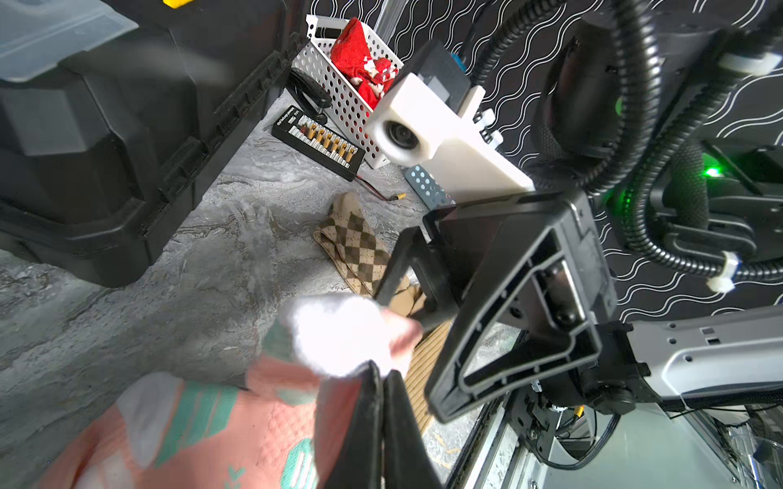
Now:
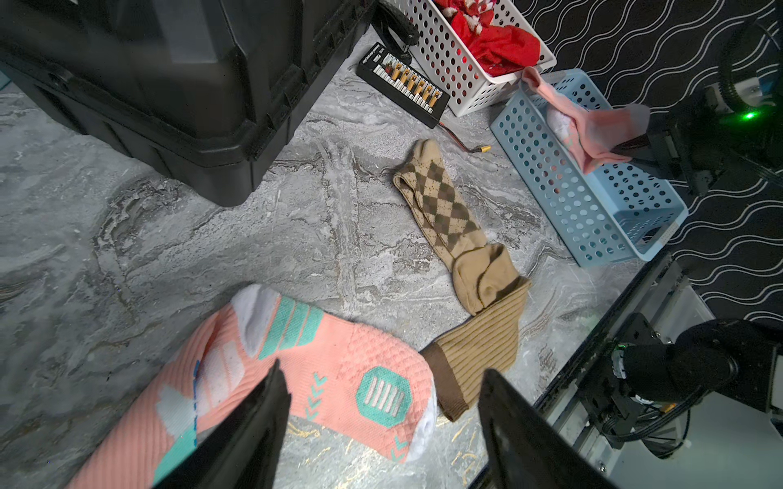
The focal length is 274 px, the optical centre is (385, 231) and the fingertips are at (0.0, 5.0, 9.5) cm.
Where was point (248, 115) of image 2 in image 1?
[135, 193]
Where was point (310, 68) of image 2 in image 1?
[211, 139]
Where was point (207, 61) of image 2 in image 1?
[73, 150]
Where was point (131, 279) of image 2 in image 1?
out of view
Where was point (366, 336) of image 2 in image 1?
[289, 408]
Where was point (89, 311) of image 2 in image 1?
out of view
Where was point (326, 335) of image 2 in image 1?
[243, 416]
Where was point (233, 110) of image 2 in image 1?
[113, 191]
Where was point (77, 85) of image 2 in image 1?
out of view
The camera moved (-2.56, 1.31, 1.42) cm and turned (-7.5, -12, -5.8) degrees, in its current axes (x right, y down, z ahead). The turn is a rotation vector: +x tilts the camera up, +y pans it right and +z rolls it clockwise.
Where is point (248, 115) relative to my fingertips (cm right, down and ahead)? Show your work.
Same point in image 1: (135, 193)
Lens distortion: small, but non-square pixels can throw off triangulation
Estimated depth ~ 19.2 cm
Right of the camera ~ -9.6 cm
Down from the camera ~ -7.6 cm
From the fingertips = (right, down, depth) - fingertips = (-9.6, -7.6, 19.2) - (0.0, 5.0, 9.5) = (-9.6, -12.6, 9.7) cm
Between the fingers? no
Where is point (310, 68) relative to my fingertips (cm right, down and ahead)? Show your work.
Same point in image 1: (211, 139)
Lens distortion: small, but non-square pixels can throw off triangulation
Estimated depth ~ 24.5 cm
Right of the camera ~ -6.7 cm
Down from the camera ~ -13.7 cm
From the fingertips = (right, down, depth) - fingertips = (-6.7, -13.7, 24.5) - (0.0, 5.0, 9.5) = (-6.7, -18.7, 15.0) cm
Between the fingers? no
